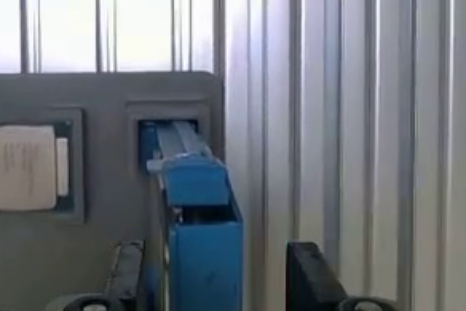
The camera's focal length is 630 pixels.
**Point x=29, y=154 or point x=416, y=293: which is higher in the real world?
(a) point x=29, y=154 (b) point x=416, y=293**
a

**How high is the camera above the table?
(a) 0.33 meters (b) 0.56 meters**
a

